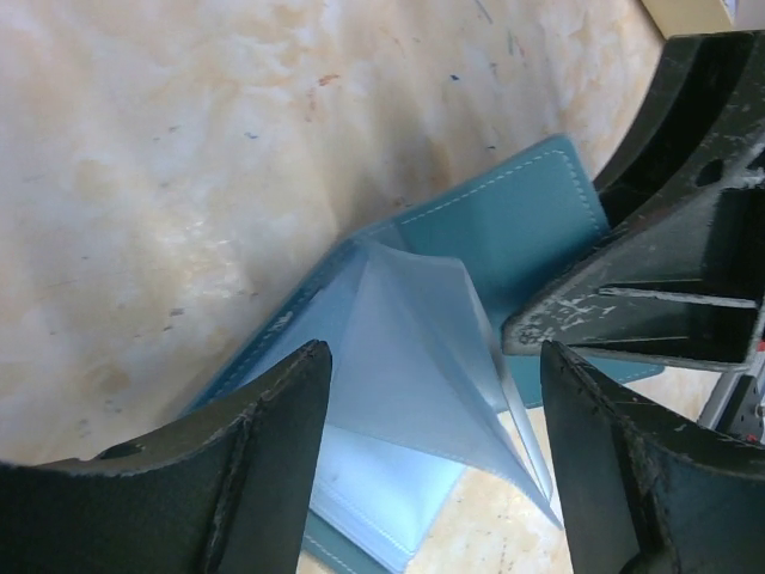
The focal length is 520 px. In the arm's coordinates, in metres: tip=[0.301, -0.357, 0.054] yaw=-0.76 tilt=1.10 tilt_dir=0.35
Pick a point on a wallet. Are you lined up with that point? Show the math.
Wallet: at (409, 295)
Going straight down, the gripper lands at: (391, 350)
Offset right in the picture ≈ 0.004 m
Offset up in the picture ≈ 0.018 m
Picture right, in the arm's axes = (cos(yaw), sin(yaw)) = (cos(-0.76), sin(-0.76)) = (0.725, -0.689)
Picture up, in the arm's axes = (-sin(yaw), cos(yaw)) = (0.689, 0.725)
Move = offset right · picture right + offset up · picture up = 0.004 · (0.725, -0.689) + 0.018 · (0.689, 0.725) = (0.015, 0.010) m
Target = tip + move = (0.301, -0.357) + (0.015, 0.010) = (0.316, -0.347) m
Distance to move = √(0.015² + 0.010²) = 0.018 m
Lined up (within 0.02 m)? 0.018 < 0.02, so yes
